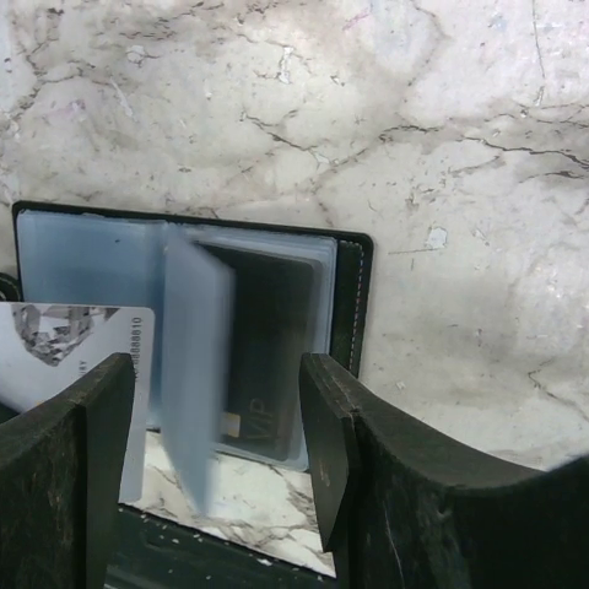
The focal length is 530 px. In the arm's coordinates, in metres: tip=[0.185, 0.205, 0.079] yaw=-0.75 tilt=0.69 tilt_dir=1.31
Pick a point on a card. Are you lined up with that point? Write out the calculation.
Card: at (41, 342)
Spot straight below the gripper: (278, 305)
Offset right in the picture ~ -0.058 m
Offset up in the picture ~ 0.001 m
Picture right, in the arm's axes = (cos(yaw), sin(yaw)) = (cos(-0.75), sin(-0.75)) = (0.732, -0.682)
Picture up, in the arm's axes = (-sin(yaw), cos(yaw)) = (0.682, 0.732)
Move = offset right * picture right + offset up * picture up = -0.058 * (0.732, -0.682) + 0.001 * (0.682, 0.732) = (-0.042, 0.040) m
Goal = tip + move = (0.185, 0.205) + (-0.042, 0.040) = (0.143, 0.245) m
Length of the move = sqrt((-0.042)**2 + 0.040**2) = 0.058 m
Lined up (within 0.02 m)? 0.058 >= 0.02, so no
